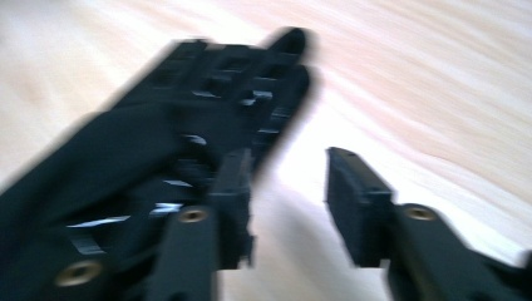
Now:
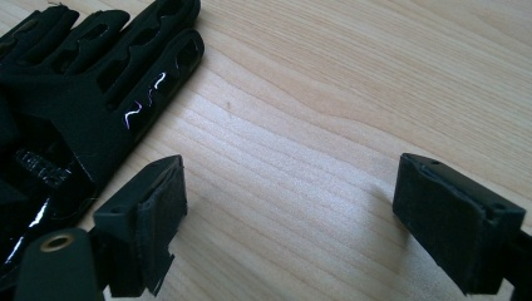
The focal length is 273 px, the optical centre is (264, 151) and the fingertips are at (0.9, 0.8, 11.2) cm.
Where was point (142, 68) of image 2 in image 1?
[267, 98]
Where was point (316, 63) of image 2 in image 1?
[416, 104]
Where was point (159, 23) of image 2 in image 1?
[280, 59]
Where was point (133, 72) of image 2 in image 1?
[260, 100]
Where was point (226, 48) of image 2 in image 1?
[334, 85]
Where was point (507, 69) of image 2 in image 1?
out of view
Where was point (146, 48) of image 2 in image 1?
[269, 80]
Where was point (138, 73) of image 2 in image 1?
[264, 102]
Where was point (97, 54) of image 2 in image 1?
[231, 83]
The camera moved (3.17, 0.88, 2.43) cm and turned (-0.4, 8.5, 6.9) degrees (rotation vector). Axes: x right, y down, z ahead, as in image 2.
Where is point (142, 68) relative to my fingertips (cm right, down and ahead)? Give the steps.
Match in image 1: (267, 98)
Lens distortion: small
Corrected for the turn = (267, 98) rotated by (0.4, -8.5, -6.9) degrees = (220, 98)
Shift in x = 220 - 142 = 78 px
Pixels from centre = 220 - 264 = -44 px
Depth = (focal length * move right - pixels from centre * move ahead) / shift = (273 * 3.17 - (-44) * 2.43) / 78 = (865.41 - (-106.92)) / 78 = 972.33 / 78 = 12.5 cm
Right of the camera = (x - centre x) * depth / focal length = (142 - 264) * 12.5 / 273 = -5.6 cm
Down from the camera = (y - centre y) * depth / focal length = (68 - 151) * 12.5 / 273 = -3.8 cm
From the fingertips = (right, down, depth) - fingertips = (-5.6, -3.8, 12.5) - (0.9, 0.8, 11.2) = (-6.5, -4.6, 1.3) cm
Between the fingers? no
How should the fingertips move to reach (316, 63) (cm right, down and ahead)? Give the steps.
Match in image 1: (416, 104)
Lens distortion: small
Corrected for the turn = (416, 104) rotated by (0.4, -8.5, -6.9) degrees = (361, 91)
Shift in x = 361 - 316 = 45 px
Pixels from centre = 361 - 264 = 97 px
Depth = (focal length * move right - pixels from centre * move ahead) / shift = (273 * 3.17 - 97 * 2.43) / 45 = (865.41 - 235.71) / 45 = 629.7 / 45 = 14.0 cm
Right of the camera = (x - centre x) * depth / focal length = (316 - 264) * 14.0 / 273 = 2.7 cm
Down from the camera = (y - centre y) * depth / focal length = (63 - 151) * 14.0 / 273 = -4.5 cm
From the fingertips = (right, down, depth) - fingertips = (2.7, -4.5, 14.0) - (0.9, 0.8, 11.2) = (1.8, -5.3, 2.8) cm
Between the fingers? no
